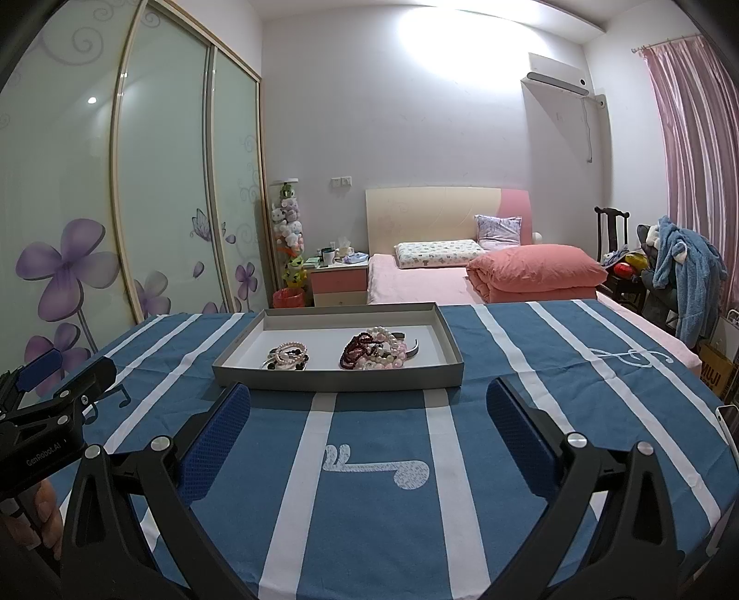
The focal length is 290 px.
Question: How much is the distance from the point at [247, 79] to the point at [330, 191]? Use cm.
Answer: 130.0 cm.

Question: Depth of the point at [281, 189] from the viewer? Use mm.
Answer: 2139 mm.

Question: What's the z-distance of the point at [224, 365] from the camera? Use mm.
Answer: 366 mm.

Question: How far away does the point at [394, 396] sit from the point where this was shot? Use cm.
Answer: 32.1 cm.

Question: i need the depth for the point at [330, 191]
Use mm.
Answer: 2288 mm.

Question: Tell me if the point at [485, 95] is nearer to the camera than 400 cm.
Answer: Yes.

